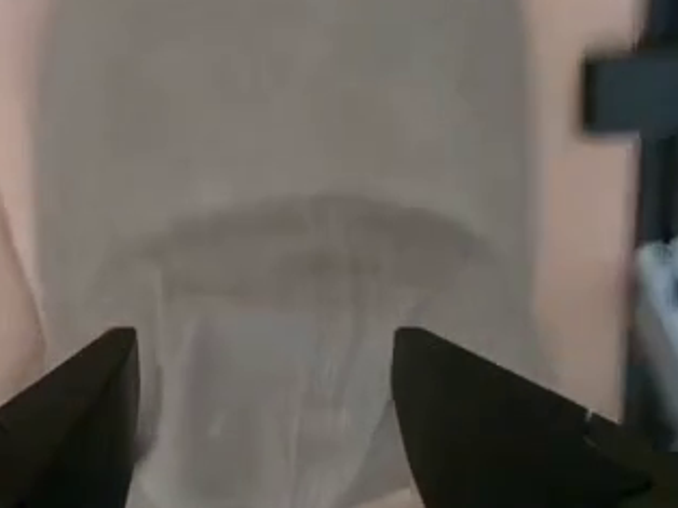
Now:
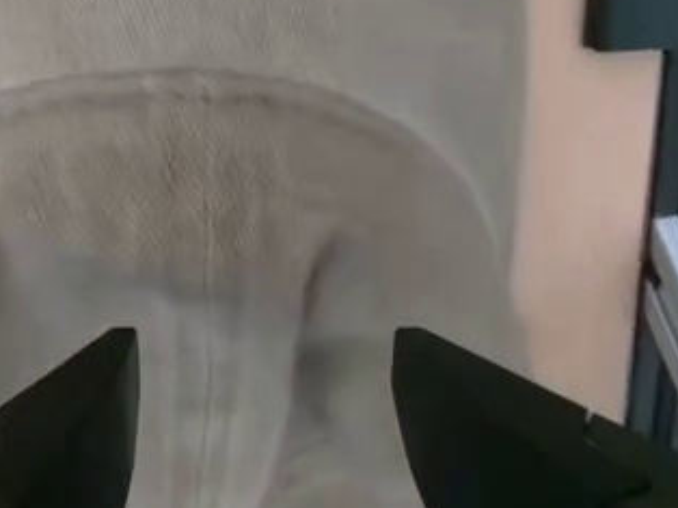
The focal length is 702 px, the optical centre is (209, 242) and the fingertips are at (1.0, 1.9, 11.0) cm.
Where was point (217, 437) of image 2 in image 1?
[330, 426]
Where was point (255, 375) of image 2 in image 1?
[352, 380]
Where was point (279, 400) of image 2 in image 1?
[369, 396]
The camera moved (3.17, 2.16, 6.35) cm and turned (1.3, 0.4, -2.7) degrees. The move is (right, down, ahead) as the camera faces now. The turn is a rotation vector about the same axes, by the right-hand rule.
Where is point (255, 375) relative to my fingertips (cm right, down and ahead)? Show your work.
Match in image 1: (352, 380)
Lens distortion: small
With the camera's turn undone = (352, 380) rotated by (-1.3, -0.4, 2.7) degrees = (341, 403)
Parallax in x = 341 - 255 = 86 px
Pixels from centre = 341 - 209 = 132 px
Depth = (focal length · move right - pixels from centre · move ahead) / parallax = (702 · 3.17 - 132 · 6.35) / 86 = (2225.34 - 838.2) / 86 = 1387.14 / 86 = 16.1 cm
Right of the camera = (x - centre x) · depth / focal length = (255 - 209) · 16.1 / 702 = 1.1 cm
Down from the camera = (y - centre y) · depth / focal length = (375 - 242) · 16.1 / 702 = 3.1 cm
Offset = (right, down, depth) - fingertips = (1.1, 3.1, 16.1) - (1.0, 1.9, 11.0) = (0.1, 1.2, 5.1) cm
Between the fingers? no
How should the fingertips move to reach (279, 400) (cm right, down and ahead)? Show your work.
Match in image 1: (369, 396)
Lens distortion: small
With the camera's turn undone = (369, 396) rotated by (-1.3, -0.4, 2.7) degrees = (357, 420)
Parallax in x = 357 - 279 = 78 px
Pixels from centre = 357 - 209 = 148 px
Depth = (focal length · move right - pixels from centre · move ahead) / parallax = (702 · 3.17 - 148 · 6.35) / 78 = (2225.34 - 939.8) / 78 = 1285.54 / 78 = 16.5 cm
Right of the camera = (x - centre x) · depth / focal length = (279 - 209) · 16.5 / 702 = 1.6 cm
Down from the camera = (y - centre y) · depth / focal length = (400 - 242) · 16.5 / 702 = 3.7 cm
Offset = (right, down, depth) - fingertips = (1.6, 3.7, 16.5) - (1.0, 1.9, 11.0) = (0.6, 1.8, 5.5) cm
Between the fingers? no
